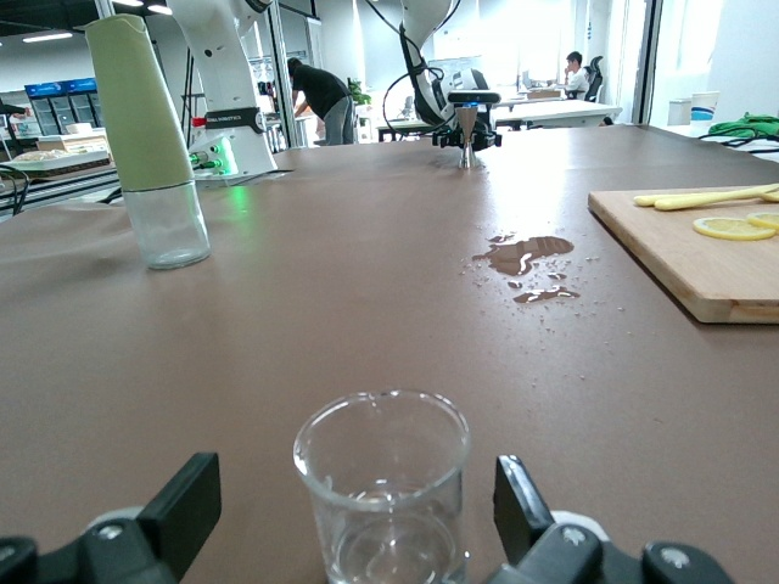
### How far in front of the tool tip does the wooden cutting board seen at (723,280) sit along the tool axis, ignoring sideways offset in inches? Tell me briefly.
Estimated 5.9 inches.

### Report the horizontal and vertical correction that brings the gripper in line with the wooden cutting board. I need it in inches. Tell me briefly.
Shift 9.1 inches right and 2.0 inches up.

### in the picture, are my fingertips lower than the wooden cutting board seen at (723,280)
Yes.

